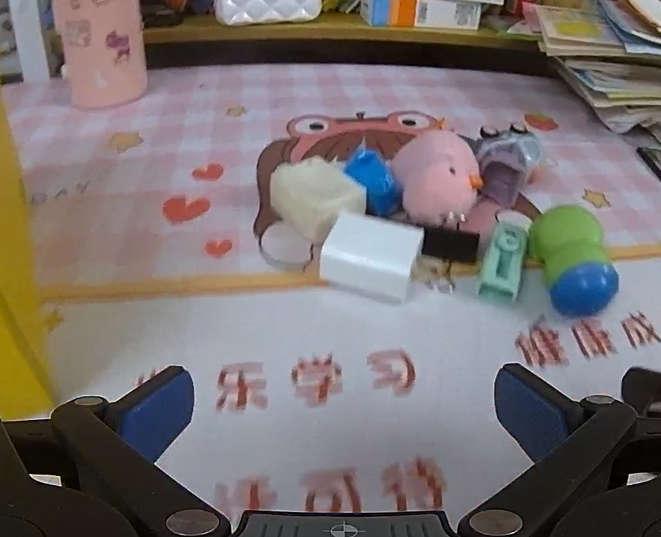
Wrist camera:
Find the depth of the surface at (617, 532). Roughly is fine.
5 cm
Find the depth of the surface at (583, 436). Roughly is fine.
8 cm
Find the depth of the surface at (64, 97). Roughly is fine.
49 cm
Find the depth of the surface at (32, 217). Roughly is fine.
33 cm
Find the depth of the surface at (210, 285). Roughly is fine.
29 cm
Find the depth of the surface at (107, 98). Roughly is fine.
46 cm
